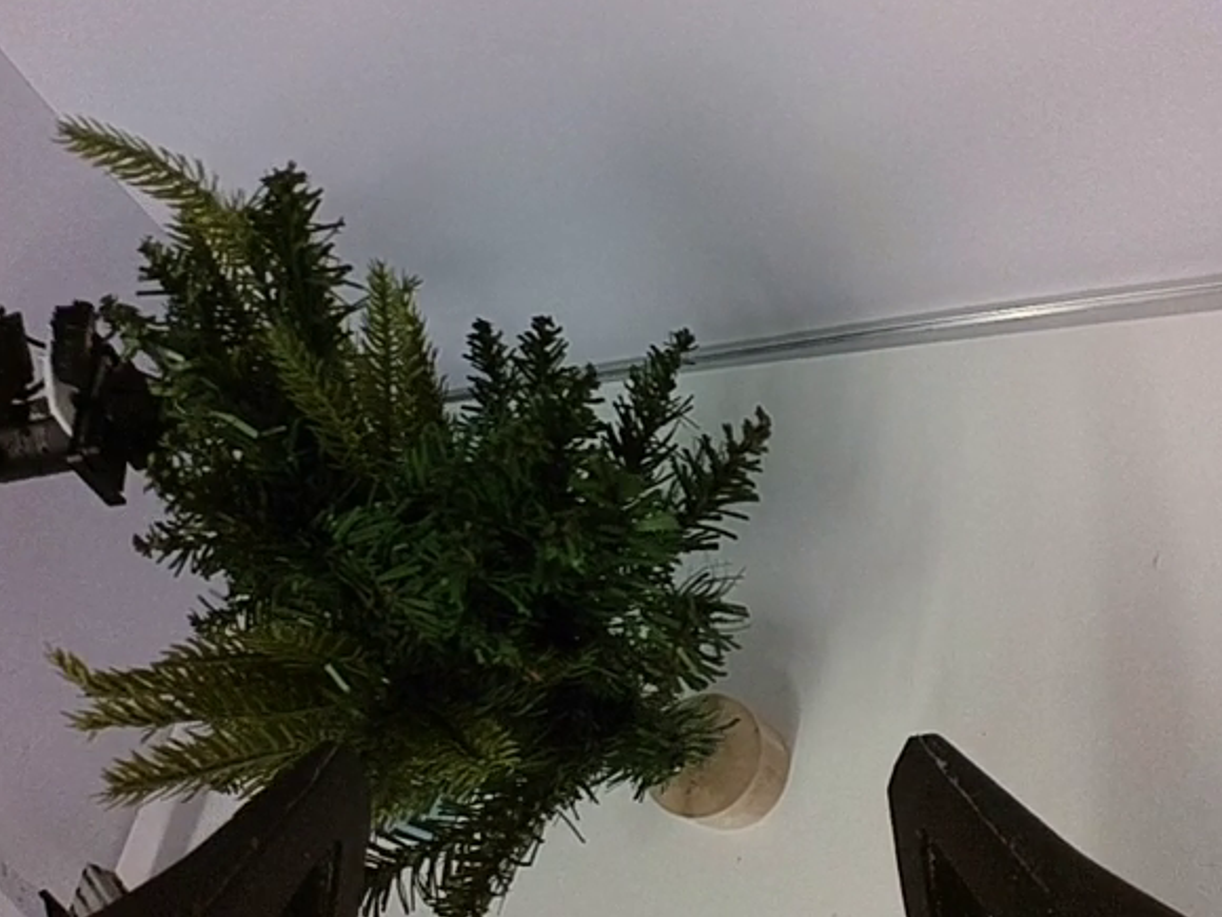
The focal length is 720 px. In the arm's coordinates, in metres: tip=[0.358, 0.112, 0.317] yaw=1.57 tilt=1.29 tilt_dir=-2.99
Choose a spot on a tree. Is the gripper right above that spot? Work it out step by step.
Tree: pixel (399, 544)
Going straight down, the gripper lands at: (937, 901)
Error right in the image ≈ -0.077 m
Error up in the image ≈ 0.078 m
Image right, in the arm's axes = (cos(yaw), sin(yaw)) = (cos(1.57), sin(1.57)) = (0.001, 1.000)
Image up, in the arm's axes = (-sin(yaw), cos(yaw)) = (-1.000, 0.001)
Move = error right × image right + error up × image up = -0.077 × (0.001, 1.000) + 0.078 × (-1.000, 0.001) = (-0.078, -0.077) m
Goal = tip + move = (0.358, 0.112) + (-0.078, -0.077) = (0.280, 0.035) m
Length of the move = √((-0.078)² + (-0.077)²) = 0.110 m
Lined up (within 0.02 m)? 0.110 ≥ 0.02, so no
